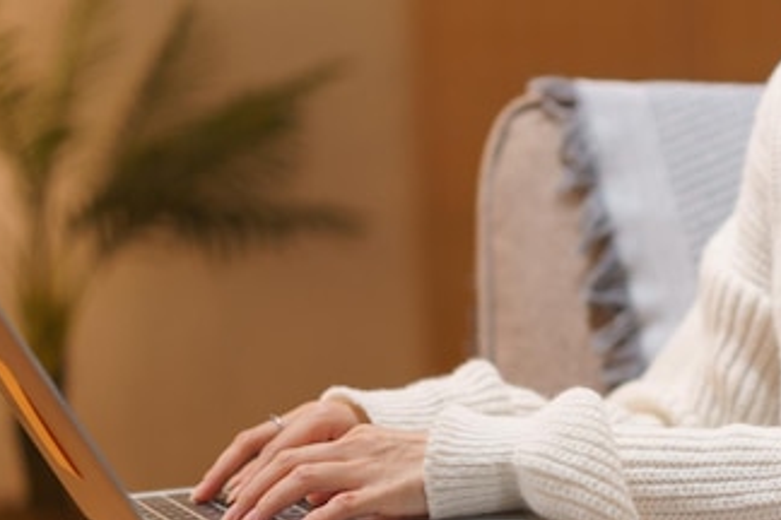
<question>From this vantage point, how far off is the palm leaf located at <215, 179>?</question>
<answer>3.61 m.</answer>
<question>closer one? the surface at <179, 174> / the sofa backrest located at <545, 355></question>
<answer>The sofa backrest located at <545, 355>.</answer>
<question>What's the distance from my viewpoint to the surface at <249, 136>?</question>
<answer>3.57 m.</answer>
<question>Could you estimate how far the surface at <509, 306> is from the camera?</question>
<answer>2.23 m.</answer>
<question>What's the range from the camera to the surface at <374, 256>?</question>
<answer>3.79 m.</answer>
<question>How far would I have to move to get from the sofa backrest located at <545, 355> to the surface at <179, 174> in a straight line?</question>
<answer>1.43 m.</answer>
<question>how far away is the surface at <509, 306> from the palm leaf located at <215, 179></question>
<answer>1.45 m.</answer>
